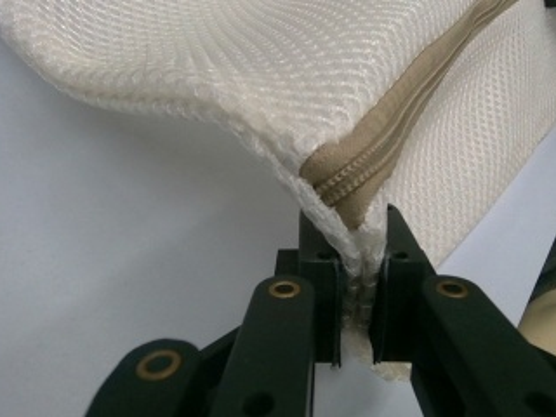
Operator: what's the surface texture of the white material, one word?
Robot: mesh
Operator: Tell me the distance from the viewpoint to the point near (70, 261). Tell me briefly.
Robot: Somewhere near 0.106 metres.
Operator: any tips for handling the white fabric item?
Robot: grip firmly, avoid snagging the weave
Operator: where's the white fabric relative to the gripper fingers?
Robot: pinched between them
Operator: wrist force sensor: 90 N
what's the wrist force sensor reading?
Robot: The wrist force sensor reads 90 N.
